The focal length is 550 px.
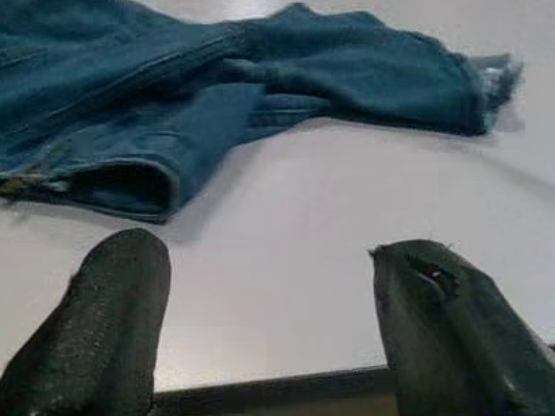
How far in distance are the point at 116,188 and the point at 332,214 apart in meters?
0.105

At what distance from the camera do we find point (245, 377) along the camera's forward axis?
185mm

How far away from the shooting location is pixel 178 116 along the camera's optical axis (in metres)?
0.291

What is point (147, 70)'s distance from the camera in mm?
339

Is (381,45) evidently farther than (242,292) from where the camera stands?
Yes

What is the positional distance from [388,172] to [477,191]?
0.045 meters

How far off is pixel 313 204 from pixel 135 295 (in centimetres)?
19.9

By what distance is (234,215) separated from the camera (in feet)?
0.864

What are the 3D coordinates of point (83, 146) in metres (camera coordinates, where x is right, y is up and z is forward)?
(-0.106, 0.033, 0.291)

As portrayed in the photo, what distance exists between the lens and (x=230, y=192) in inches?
11.07

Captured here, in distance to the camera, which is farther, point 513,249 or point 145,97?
point 145,97

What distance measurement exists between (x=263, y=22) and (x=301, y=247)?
0.204 meters

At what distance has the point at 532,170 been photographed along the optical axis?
11.69 inches

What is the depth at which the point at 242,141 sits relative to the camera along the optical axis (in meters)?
0.324

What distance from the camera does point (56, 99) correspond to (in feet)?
1.073

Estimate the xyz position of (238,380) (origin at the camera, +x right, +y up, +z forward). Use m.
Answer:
(-0.014, -0.059, 0.185)

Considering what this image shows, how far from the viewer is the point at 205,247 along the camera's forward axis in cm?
24.2

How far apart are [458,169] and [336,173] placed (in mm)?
64

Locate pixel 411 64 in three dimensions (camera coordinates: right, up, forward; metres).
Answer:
(0.084, 0.092, 0.361)

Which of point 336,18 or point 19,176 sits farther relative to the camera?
point 336,18

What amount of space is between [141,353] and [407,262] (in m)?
0.044
